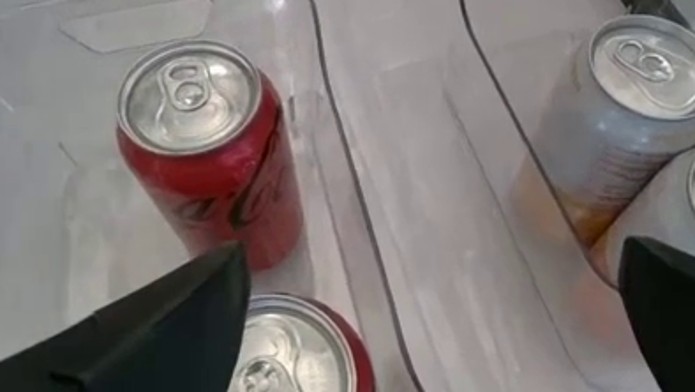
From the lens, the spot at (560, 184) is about 27.0 cm away.
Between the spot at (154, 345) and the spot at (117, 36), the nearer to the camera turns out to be the spot at (154, 345).
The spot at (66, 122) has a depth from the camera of 37.6 cm.
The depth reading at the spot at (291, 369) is 18.1 cm.
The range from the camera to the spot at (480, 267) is 32.6 cm.
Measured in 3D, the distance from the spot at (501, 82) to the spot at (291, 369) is 27.0 cm.
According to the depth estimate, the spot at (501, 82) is 38.3 cm from the camera.
